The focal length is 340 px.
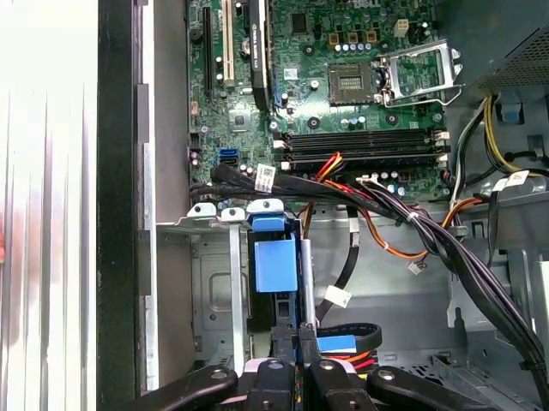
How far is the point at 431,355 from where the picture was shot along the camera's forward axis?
0.32 meters

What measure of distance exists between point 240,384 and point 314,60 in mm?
306

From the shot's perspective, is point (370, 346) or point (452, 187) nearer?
point (370, 346)

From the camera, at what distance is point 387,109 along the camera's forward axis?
32.4 centimetres

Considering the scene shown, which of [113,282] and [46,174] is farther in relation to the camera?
[46,174]

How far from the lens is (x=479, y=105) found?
32.8cm

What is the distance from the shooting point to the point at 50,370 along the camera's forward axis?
12.85 inches

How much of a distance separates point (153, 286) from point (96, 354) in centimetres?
3.9

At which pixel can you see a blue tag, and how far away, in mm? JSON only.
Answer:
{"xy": [336, 345], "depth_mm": 180}

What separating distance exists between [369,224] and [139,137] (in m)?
0.20

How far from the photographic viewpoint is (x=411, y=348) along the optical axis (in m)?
0.32

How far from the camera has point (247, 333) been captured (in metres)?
0.18

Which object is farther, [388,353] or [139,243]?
[388,353]

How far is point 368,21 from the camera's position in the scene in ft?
1.09

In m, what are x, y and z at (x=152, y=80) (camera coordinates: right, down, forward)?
(-0.063, -0.067, 0.176)

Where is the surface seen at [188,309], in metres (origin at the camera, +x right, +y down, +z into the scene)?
(-0.076, 0.090, 0.304)

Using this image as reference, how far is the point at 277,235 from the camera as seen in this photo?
0.597 ft

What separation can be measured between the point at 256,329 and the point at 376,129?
22.8 cm
